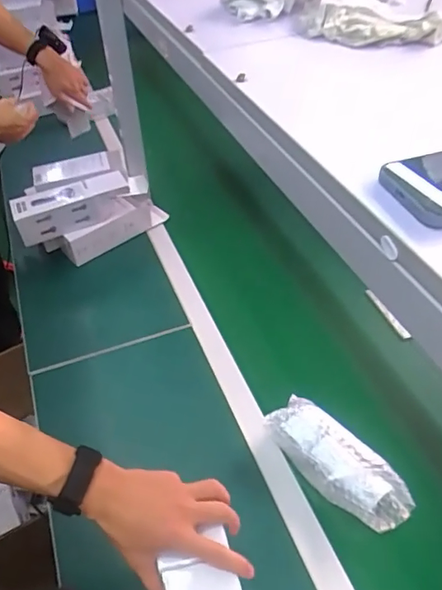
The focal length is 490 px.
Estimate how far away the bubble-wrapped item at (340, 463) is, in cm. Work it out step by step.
Edges: (273, 411), (405, 521)
Physical span ~ 23.6 cm
Span in pixels = sqrt((405 - 273)**2 + (521 - 411)**2) = 172 px
Distance from the camera = focal length * physical span / span in pixels = 490 * 23.6 / 172 = 67.2 cm
